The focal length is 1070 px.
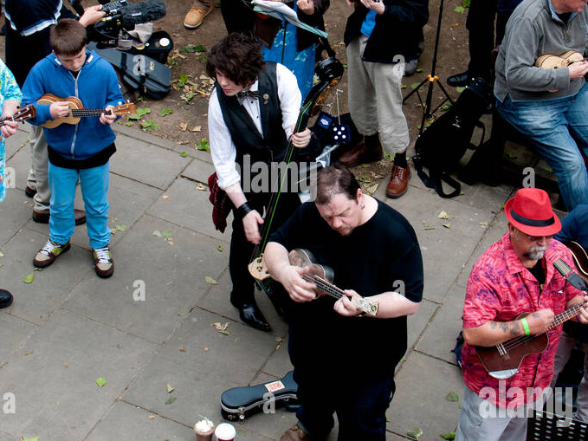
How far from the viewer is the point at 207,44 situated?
29.8ft

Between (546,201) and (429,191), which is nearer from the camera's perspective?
(546,201)

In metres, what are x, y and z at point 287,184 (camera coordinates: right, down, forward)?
(-0.04, -0.20, 6.04)

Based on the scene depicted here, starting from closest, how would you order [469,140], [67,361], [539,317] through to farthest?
1. [539,317]
2. [67,361]
3. [469,140]

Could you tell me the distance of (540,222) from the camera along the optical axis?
15.3ft

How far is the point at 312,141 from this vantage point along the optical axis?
6.30 metres

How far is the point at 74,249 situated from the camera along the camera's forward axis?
23.3 ft

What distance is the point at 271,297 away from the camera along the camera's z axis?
257 inches

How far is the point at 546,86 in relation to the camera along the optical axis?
6846 mm

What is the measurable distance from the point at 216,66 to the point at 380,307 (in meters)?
1.73

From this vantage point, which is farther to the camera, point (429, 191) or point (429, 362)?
point (429, 191)

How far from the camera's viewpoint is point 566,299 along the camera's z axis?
4936mm

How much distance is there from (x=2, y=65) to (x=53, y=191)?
38.1 inches

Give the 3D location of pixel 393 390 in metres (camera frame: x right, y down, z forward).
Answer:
(0.50, 0.85, 5.33)

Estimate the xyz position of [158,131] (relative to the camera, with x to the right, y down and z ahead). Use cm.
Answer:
(-104, -69, 820)

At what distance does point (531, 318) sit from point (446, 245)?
2584 millimetres

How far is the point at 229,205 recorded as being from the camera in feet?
20.4

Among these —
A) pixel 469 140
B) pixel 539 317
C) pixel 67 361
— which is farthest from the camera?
pixel 469 140

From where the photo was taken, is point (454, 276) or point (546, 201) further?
point (454, 276)

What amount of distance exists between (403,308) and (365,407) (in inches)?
27.2

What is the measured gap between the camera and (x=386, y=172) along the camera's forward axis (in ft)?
26.1

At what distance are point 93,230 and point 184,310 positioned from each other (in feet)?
2.59

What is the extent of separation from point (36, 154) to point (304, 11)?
206cm
